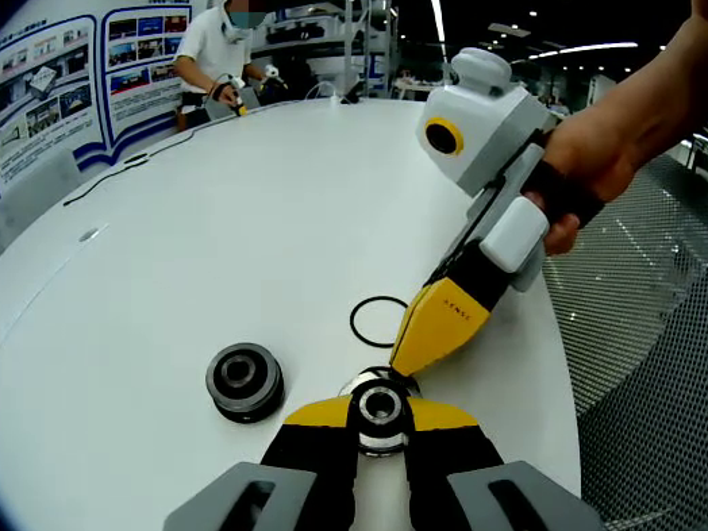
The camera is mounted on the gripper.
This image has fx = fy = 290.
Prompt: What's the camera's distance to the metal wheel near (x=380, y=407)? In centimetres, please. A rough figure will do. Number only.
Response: 13

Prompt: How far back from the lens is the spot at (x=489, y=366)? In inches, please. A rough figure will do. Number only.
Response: 6

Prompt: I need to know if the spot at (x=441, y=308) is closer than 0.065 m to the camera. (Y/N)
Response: N

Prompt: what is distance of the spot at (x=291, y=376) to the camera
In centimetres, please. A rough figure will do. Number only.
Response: 15

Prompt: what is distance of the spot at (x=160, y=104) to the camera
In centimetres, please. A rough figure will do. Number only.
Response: 171

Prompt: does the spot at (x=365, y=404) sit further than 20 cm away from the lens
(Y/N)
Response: N

